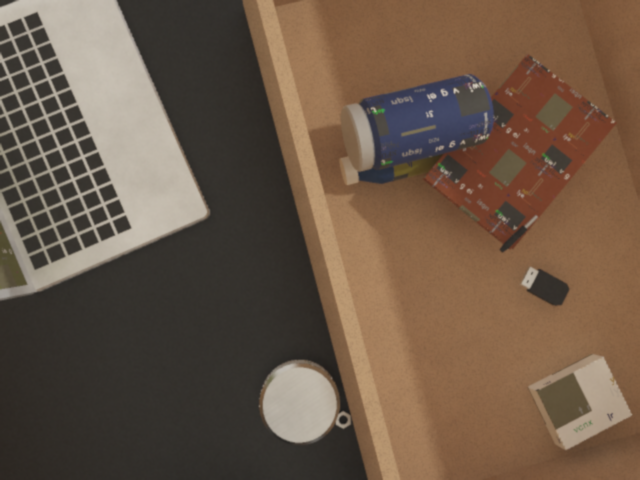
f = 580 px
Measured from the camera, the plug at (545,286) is 0.653 metres away.
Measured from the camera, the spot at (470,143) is 0.565 metres away.
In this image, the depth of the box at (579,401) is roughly 0.630 metres.
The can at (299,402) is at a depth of 0.606 metres.
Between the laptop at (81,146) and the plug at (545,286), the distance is 0.537 metres.
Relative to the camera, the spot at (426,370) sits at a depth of 0.648 metres.
